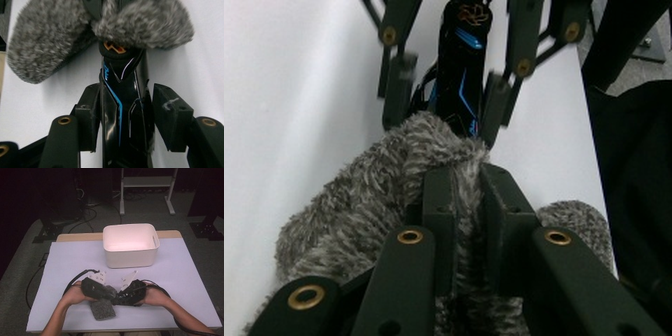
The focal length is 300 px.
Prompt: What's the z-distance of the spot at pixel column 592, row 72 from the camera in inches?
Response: 19.1 inches

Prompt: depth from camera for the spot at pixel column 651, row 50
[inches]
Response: 48.6 inches

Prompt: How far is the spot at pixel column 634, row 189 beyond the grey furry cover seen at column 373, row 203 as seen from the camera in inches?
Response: 7.3 inches

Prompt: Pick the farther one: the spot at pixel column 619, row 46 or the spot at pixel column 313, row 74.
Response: the spot at pixel column 619, row 46

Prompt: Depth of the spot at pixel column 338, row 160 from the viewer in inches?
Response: 7.2 inches

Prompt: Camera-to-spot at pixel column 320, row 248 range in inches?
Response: 3.5 inches

